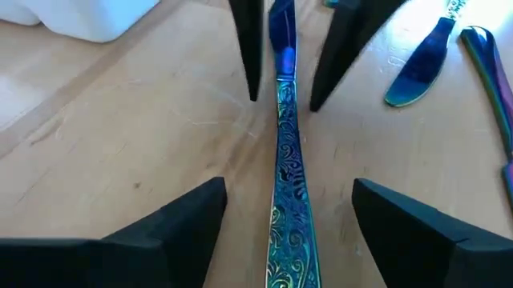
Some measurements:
Q1. Can you tell which is nearer the fingertips, the rainbow spoon located at <476, 36> or the blue knife blade located at <419, 72>?
A1. Nearer: the blue knife blade

